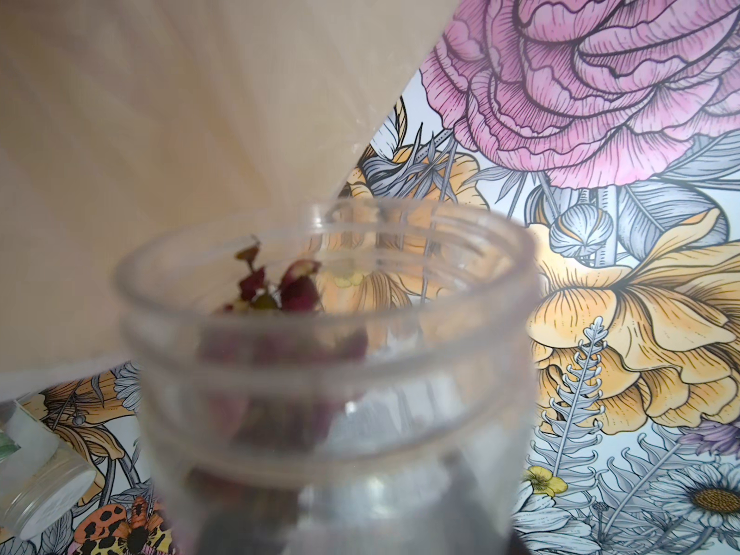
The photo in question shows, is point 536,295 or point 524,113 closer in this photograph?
point 524,113

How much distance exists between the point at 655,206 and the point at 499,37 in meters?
0.194

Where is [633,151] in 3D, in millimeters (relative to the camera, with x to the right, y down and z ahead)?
(223, -99, 273)

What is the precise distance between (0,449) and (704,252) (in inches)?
25.49

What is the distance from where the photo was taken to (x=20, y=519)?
246 mm

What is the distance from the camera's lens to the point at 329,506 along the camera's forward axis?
0.206m

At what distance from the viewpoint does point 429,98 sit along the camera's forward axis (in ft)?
1.011

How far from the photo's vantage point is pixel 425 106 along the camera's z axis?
0.312m

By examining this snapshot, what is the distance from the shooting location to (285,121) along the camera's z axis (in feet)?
0.427

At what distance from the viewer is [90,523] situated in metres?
0.389

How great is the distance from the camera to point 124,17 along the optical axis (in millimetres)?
123

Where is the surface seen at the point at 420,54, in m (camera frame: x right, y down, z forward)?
(0.022, -0.093, 0.143)

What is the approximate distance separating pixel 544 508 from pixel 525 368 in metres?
0.255

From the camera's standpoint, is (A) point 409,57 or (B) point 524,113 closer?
(A) point 409,57

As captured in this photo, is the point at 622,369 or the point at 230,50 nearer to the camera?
the point at 230,50

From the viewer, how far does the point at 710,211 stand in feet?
0.892

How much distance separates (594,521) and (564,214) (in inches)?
17.40

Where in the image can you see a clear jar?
(326, 384)
